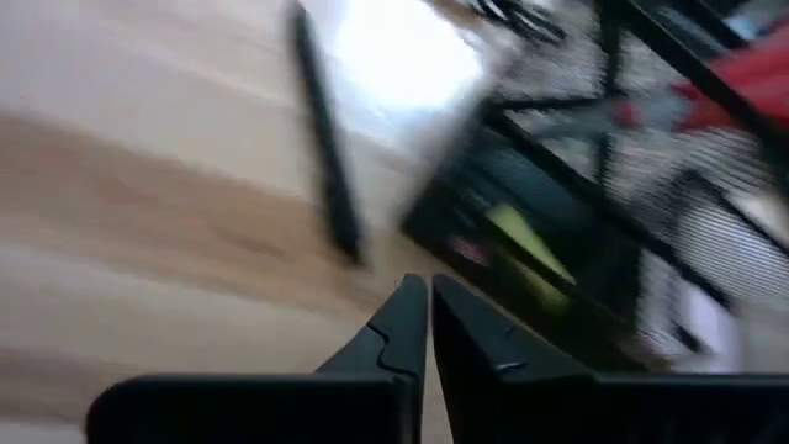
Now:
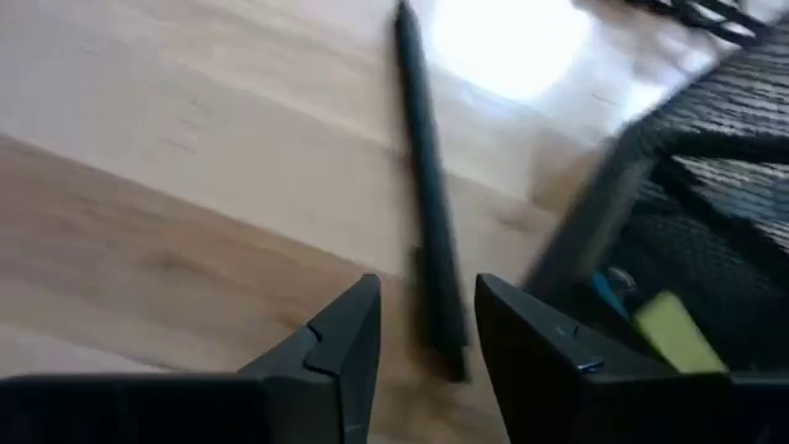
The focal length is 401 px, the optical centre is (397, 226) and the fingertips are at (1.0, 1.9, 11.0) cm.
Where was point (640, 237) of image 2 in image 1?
[487, 170]
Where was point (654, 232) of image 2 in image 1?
[495, 166]
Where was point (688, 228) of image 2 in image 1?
[518, 162]
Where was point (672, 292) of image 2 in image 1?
[510, 204]
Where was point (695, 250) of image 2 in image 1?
[523, 177]
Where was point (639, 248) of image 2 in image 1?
[486, 177]
